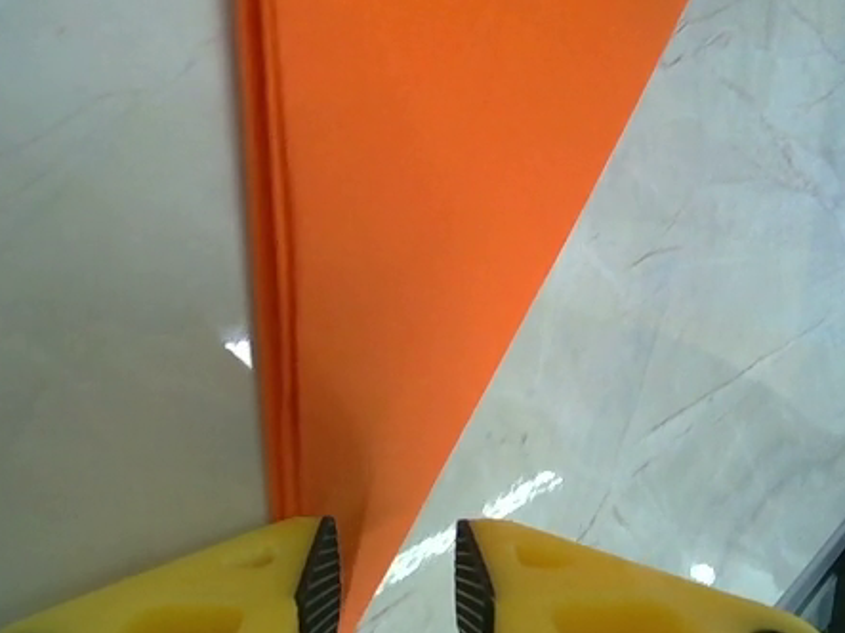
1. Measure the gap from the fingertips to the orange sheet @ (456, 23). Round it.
7 cm.
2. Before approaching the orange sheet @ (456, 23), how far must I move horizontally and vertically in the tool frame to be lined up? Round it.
Right: 1 cm; up: 6 cm.
